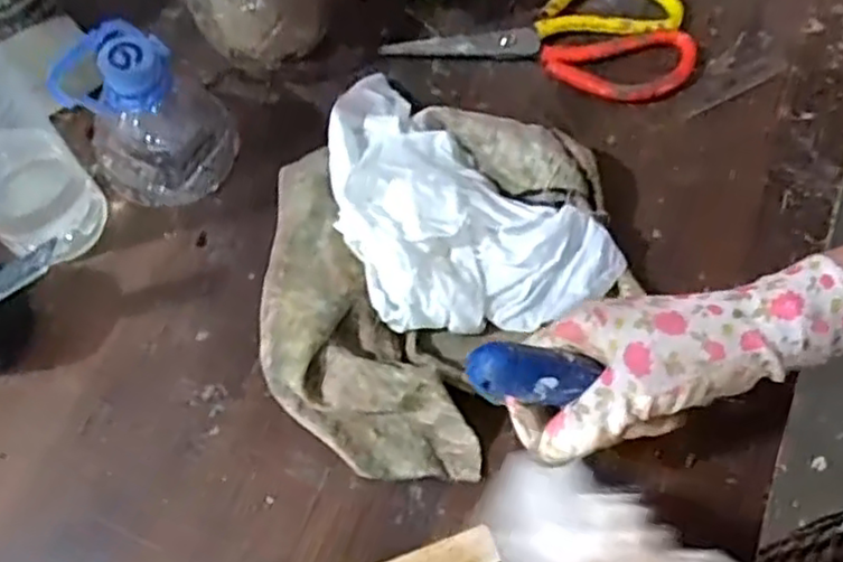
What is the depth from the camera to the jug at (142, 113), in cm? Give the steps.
Opposite edges: (70, 48), (215, 191)
Real size across the view ~ 12.2 cm
Size in the image = sqrt((215 - 70)**2 + (191 - 48)**2) = 204 px
Focal length ~ 760 px
Distance from the camera = focal length * real size / size in the image = 760 * 12.2 / 204 = 45.5 cm
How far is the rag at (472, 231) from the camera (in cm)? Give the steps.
Opposite edges: (337, 98), (603, 297)
Real size across the view ~ 19.3 cm
Size in the image = sqrt((603 - 337)**2 + (297 - 98)**2) = 332 px
Distance from the camera = focal length * real size / size in the image = 760 * 19.3 / 332 = 44.2 cm
